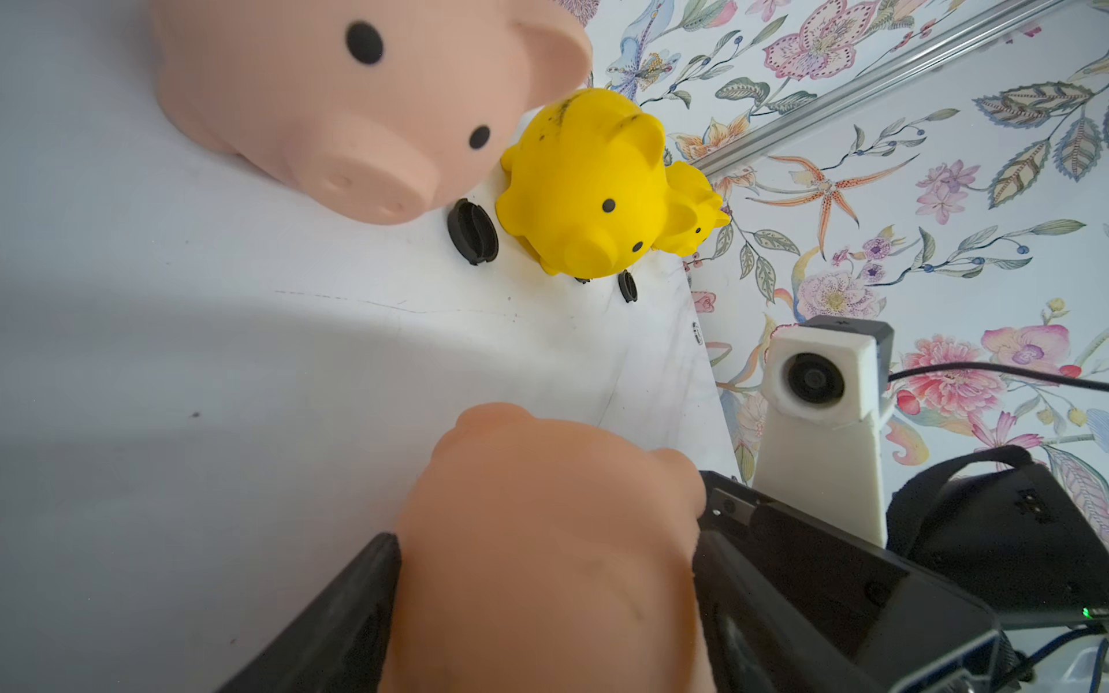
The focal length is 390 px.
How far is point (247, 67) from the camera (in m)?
0.08
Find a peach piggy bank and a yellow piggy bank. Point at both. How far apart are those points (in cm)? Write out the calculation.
Peach piggy bank: at (371, 99), depth: about 9.1 cm
Yellow piggy bank: at (587, 205), depth: about 21.5 cm
Difference in the image plane: about 6.4 cm
Depth difference = 21.5 - 9.1 = 12.4 cm
Total distance = sqrt(difference in the image plane^2 + depth difference^2) = sqrt(6.4^2 + 12.4^2) = 14.0 cm
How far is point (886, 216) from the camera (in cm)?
67.0
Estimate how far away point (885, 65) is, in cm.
65.9
